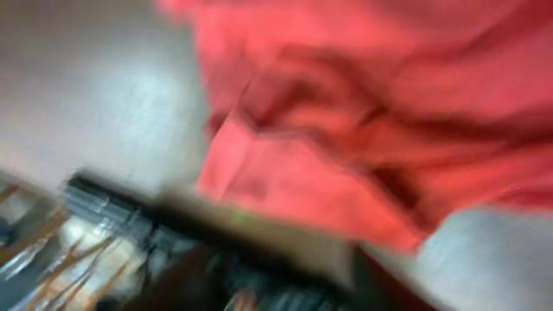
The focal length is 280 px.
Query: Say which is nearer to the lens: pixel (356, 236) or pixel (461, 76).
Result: pixel (461, 76)
